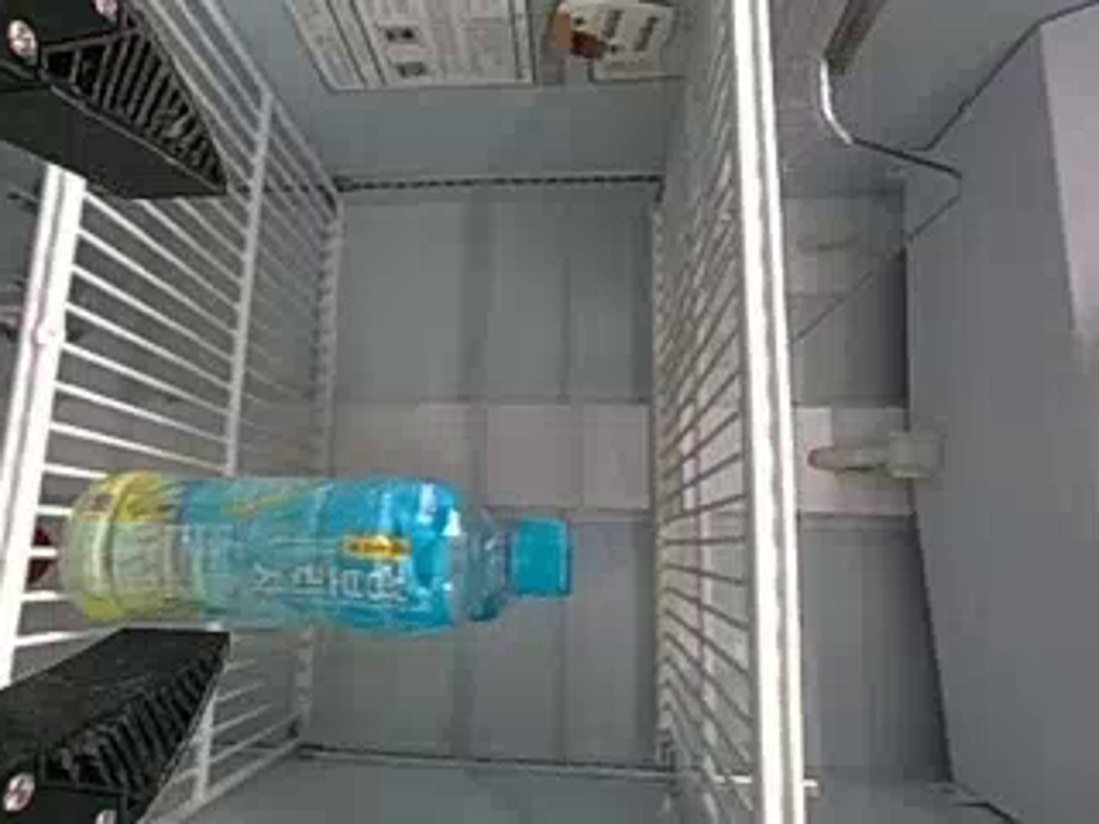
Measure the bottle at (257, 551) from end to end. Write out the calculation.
Actual span ≈ 20.1 cm
Edge pixels: (67, 549), (568, 556)
Apparent span = √((568 − 67)² + (556 − 549)²) = 501 px
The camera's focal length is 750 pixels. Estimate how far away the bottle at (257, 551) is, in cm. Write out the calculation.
Distance = focal length × actual span ÷ apparent span = 750 × 20.1 ÷ 501 = 30.1 cm
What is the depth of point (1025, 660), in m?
0.427
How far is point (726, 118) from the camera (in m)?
0.332
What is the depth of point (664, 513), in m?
0.563
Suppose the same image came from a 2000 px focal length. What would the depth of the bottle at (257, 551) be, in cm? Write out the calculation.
Distance = focal length × actual span ÷ apparent span = 2000 × 20.1 ÷ 501 = 80.2 cm
